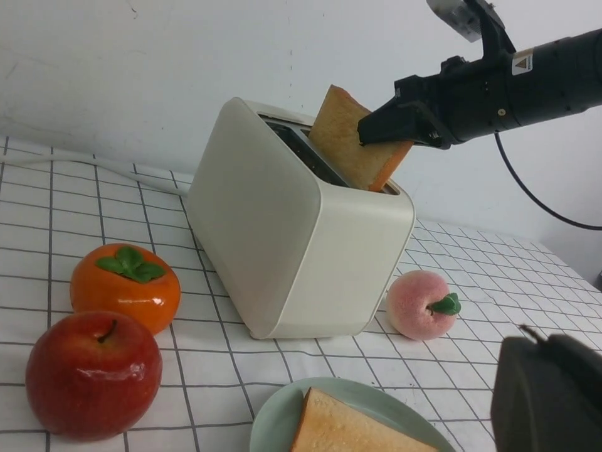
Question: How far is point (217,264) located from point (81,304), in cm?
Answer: 14.6

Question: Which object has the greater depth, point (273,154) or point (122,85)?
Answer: point (122,85)

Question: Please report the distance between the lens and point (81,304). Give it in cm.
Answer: 41.9

